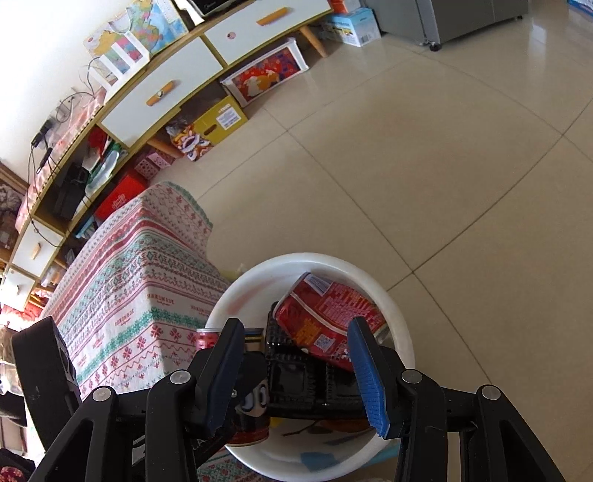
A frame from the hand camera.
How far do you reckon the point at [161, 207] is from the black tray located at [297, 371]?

359 mm.

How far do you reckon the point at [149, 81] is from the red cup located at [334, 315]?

1031 mm.

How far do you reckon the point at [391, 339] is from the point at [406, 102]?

806 mm.

